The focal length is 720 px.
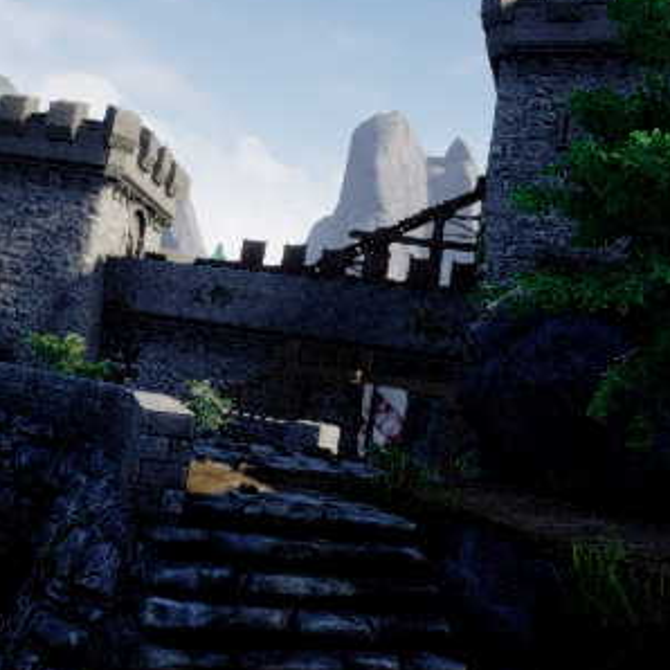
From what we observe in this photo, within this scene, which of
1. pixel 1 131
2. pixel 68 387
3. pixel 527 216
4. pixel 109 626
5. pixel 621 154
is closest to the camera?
pixel 109 626

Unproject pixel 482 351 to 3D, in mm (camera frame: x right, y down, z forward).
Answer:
(2322, 207, 11582)

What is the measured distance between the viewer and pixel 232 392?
1169 inches

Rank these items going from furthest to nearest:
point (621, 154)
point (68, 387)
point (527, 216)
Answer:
1. point (527, 216)
2. point (68, 387)
3. point (621, 154)

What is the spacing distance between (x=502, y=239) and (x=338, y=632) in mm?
24953

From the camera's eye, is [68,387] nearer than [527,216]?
Yes

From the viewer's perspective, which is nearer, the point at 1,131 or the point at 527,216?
the point at 527,216

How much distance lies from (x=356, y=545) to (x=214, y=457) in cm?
301

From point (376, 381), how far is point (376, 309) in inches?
234

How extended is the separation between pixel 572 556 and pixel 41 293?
31.4 meters

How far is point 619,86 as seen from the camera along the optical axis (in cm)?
2784

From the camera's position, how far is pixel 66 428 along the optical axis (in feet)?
29.0

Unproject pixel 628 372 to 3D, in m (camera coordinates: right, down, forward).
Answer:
(3.33, 0.38, 8.38)

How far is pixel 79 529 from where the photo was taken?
5.69 meters

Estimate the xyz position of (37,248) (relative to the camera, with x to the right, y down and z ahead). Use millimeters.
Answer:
(-13998, -4175, 33144)

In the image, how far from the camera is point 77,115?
32.7 meters

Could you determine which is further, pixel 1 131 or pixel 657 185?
pixel 1 131

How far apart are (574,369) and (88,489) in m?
5.72

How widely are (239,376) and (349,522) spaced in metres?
27.3

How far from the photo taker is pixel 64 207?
33227 millimetres

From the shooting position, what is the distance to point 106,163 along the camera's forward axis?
3269 cm

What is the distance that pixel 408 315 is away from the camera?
31.3 metres

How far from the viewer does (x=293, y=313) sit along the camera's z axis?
32.4 meters
